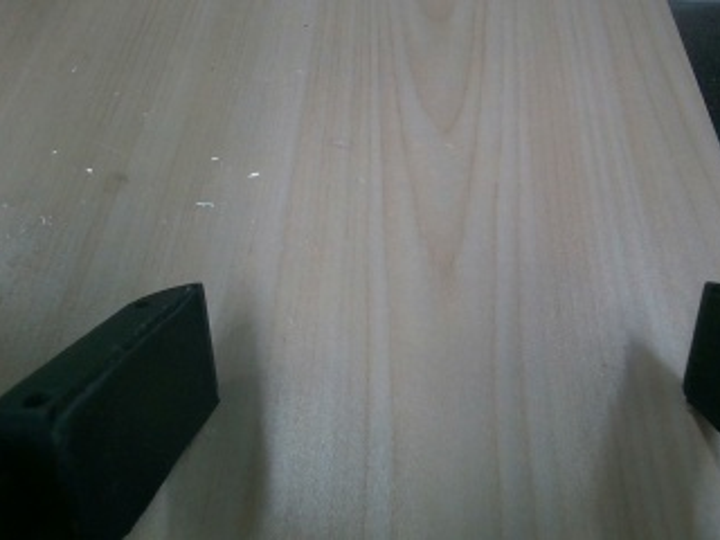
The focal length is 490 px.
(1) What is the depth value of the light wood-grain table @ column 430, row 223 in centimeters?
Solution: 11.3
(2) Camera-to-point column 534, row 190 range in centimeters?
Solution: 11.5
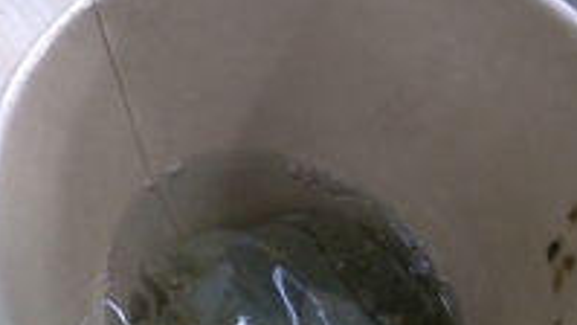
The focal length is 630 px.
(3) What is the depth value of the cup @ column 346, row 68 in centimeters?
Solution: 11.7
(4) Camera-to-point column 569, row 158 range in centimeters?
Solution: 8.9
